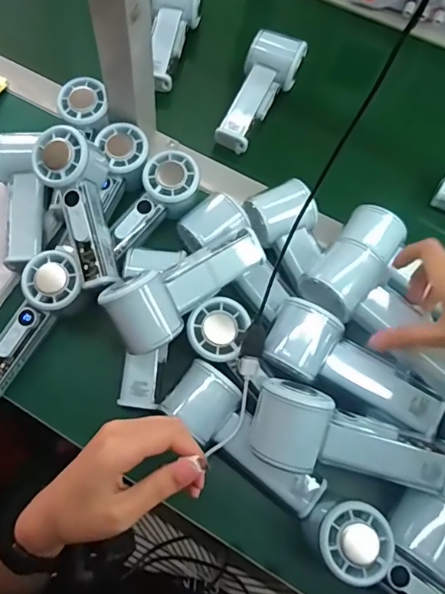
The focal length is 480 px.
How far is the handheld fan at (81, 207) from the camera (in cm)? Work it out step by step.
Endpoints: (49, 128), (116, 281)
Real span ≈ 16.0 cm
Span in pixels = sqrt((116 - 49)^2 + (281 - 128)^2) = 167 px
Depth = focal length * real span / span in pixels = 480 * 16.0 / 167 = 46.0 cm
